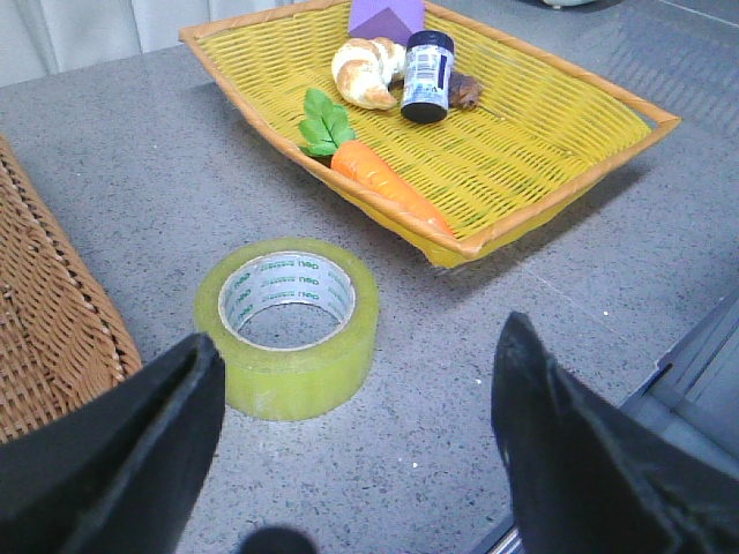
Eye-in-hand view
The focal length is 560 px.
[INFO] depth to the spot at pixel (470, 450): 33 cm
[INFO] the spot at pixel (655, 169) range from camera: 55 cm
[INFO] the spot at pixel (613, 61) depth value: 73 cm
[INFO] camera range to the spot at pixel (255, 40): 58 cm
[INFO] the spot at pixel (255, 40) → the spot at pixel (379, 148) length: 18 cm
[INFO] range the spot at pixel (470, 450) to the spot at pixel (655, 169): 37 cm
